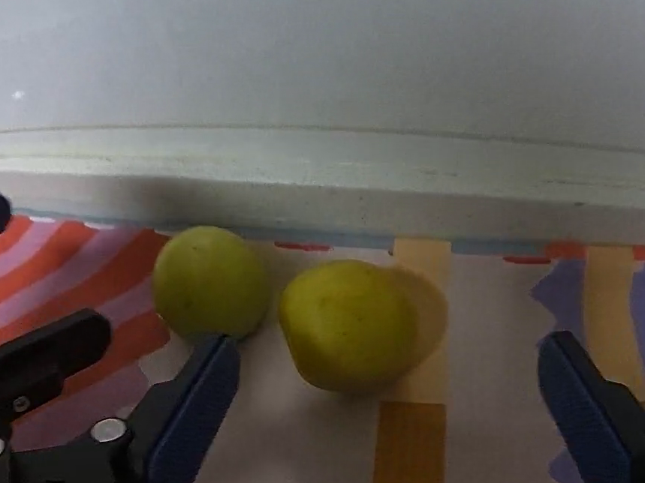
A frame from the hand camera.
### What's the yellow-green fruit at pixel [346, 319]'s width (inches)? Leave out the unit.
1.8

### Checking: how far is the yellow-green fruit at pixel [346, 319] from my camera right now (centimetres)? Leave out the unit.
14.6

